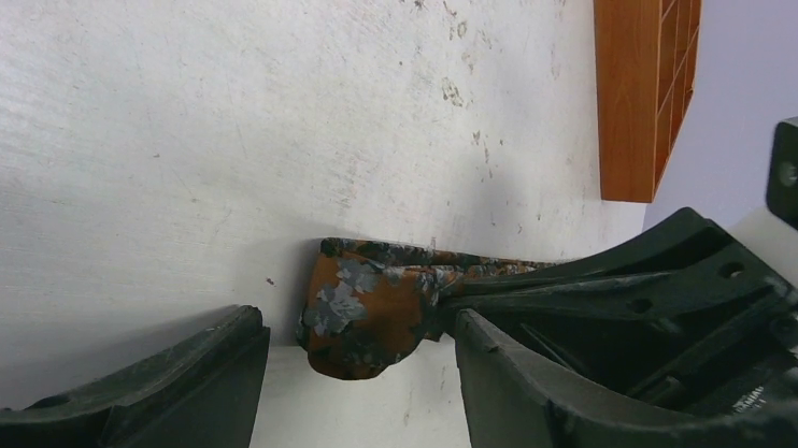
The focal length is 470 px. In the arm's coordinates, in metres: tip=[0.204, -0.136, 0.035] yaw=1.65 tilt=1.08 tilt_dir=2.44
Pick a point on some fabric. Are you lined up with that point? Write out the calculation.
Fabric: at (381, 282)
Spot straight below the gripper: (352, 315)
Error right in the image ≈ 0.009 m
Error up in the image ≈ 0.010 m
Image right, in the arm's axes = (cos(yaw), sin(yaw)) = (cos(1.65), sin(1.65)) = (-0.079, 0.997)
Image up, in the arm's axes = (-sin(yaw), cos(yaw)) = (-0.997, -0.079)
Move = error right · image right + error up · image up = 0.009 · (-0.079, 0.997) + 0.010 · (-0.997, -0.079) = (-0.011, 0.008) m
Goal = tip + move = (0.204, -0.136) + (-0.011, 0.008) = (0.193, -0.128) m
Length of the move = √((-0.011)² + 0.008²) = 0.014 m
Lined up (within 0.02 m)? 0.014 < 0.02, so yes
